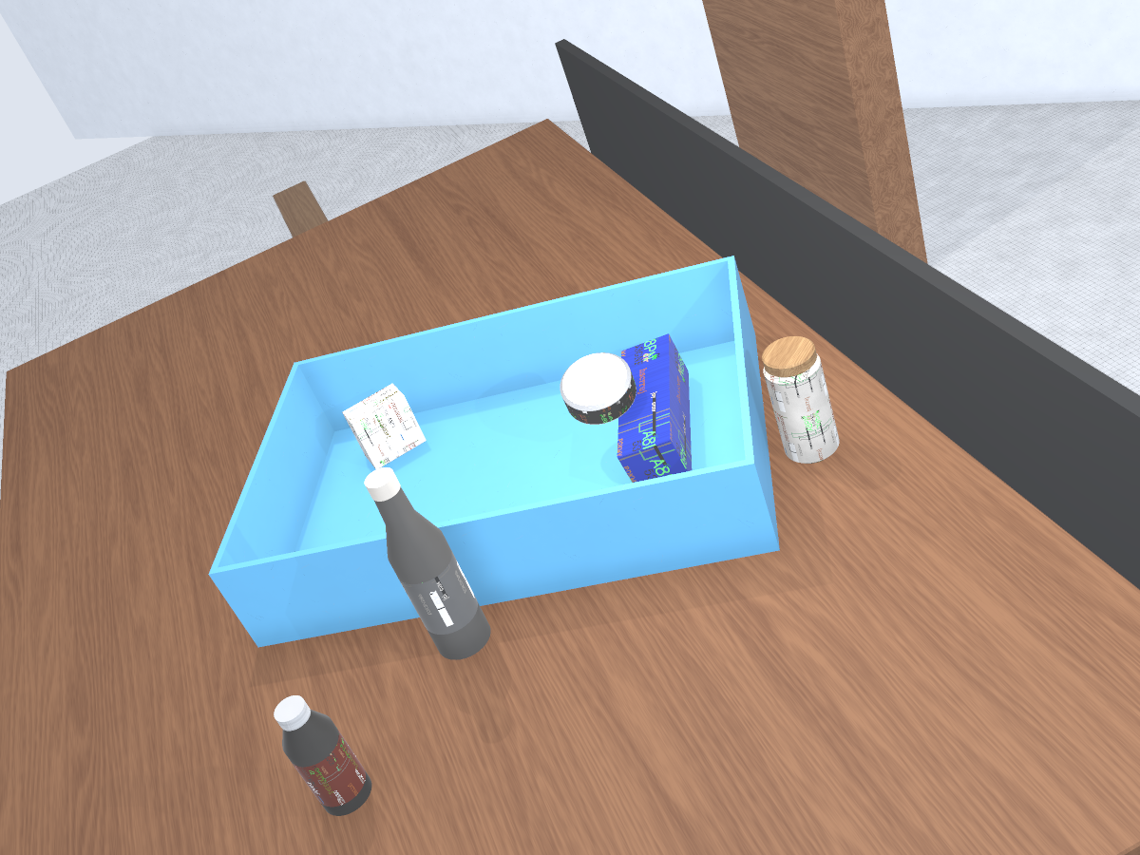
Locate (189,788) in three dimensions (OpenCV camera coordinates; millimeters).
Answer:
(-390, 370, 1262)

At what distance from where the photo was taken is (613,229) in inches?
75.66

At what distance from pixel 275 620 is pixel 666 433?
48.2 centimetres

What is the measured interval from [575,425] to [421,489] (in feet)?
0.68

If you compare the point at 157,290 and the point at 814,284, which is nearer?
the point at 814,284

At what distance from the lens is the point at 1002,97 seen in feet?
10.83

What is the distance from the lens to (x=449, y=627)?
1.26m

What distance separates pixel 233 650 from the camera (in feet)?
4.63

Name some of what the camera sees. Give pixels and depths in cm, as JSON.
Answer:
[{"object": "bottle", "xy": [428, 571], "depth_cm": 121.4}]

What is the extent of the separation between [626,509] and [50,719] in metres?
0.72

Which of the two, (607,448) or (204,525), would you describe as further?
(204,525)

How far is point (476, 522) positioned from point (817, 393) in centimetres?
38.2

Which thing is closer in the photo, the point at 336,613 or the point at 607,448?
the point at 336,613

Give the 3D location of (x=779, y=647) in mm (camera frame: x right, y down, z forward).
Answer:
(198, 208, 1166)

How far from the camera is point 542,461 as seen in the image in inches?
59.25

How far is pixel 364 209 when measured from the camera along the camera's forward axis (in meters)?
2.29

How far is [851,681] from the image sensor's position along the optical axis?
3.639 ft

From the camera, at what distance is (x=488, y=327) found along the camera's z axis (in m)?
1.59
